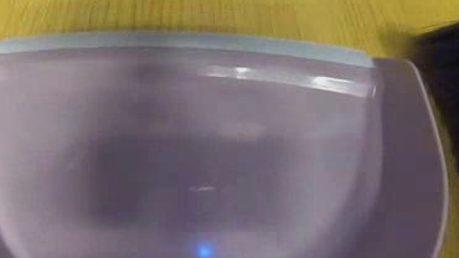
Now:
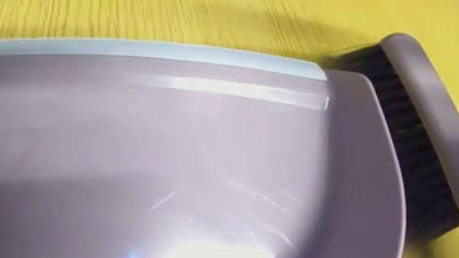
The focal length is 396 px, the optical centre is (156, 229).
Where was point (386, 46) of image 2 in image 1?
out of view
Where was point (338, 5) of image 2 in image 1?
out of view
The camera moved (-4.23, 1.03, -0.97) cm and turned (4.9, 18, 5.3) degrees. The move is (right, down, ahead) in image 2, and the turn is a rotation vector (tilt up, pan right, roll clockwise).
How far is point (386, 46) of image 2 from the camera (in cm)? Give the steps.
Match in image 1: out of view, so can't triangulate
Depth by eye ~ 18.8 cm
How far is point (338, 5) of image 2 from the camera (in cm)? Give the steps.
Match in image 1: out of view, so can't triangulate
Depth by eye ~ 24.4 cm
